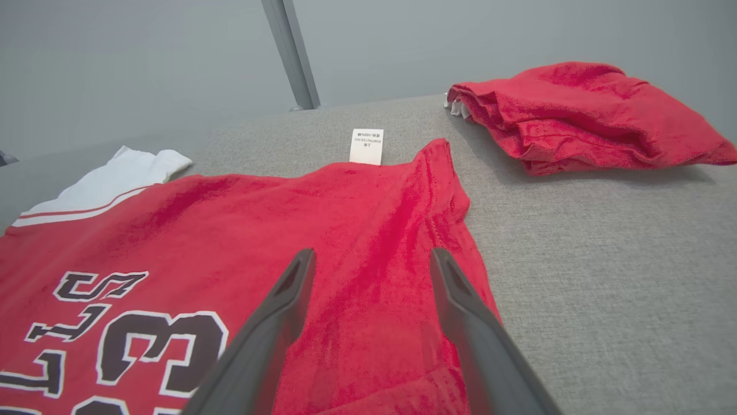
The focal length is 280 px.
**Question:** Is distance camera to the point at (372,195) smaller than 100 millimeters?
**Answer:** no

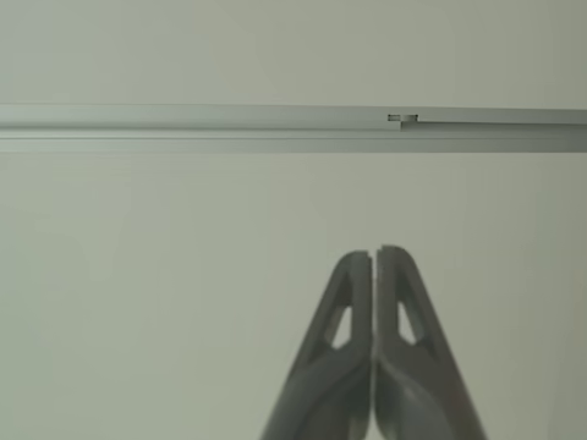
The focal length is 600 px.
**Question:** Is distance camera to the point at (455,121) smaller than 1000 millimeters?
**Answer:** yes

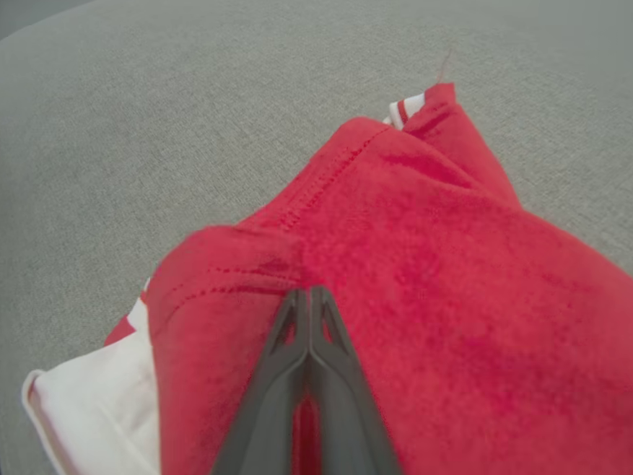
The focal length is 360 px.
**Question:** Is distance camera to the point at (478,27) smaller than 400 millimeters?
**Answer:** yes

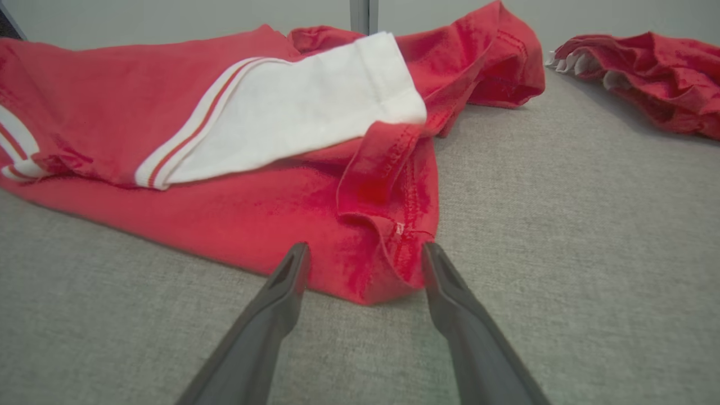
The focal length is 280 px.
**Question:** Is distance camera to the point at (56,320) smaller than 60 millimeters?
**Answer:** no

